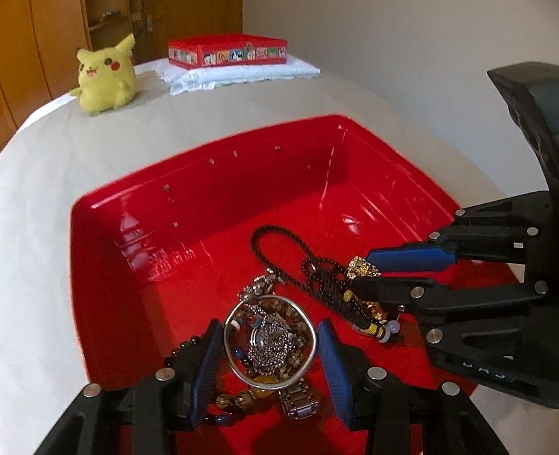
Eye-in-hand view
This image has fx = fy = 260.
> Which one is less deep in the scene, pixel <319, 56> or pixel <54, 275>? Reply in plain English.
Pixel <54, 275> is closest.
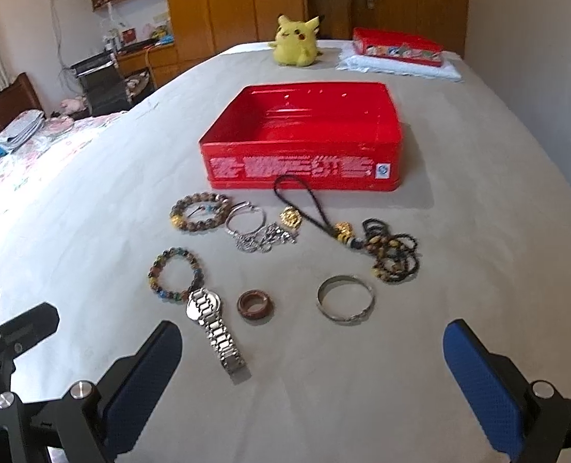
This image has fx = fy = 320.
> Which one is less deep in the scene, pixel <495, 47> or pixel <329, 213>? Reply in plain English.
Pixel <329, 213> is closest.
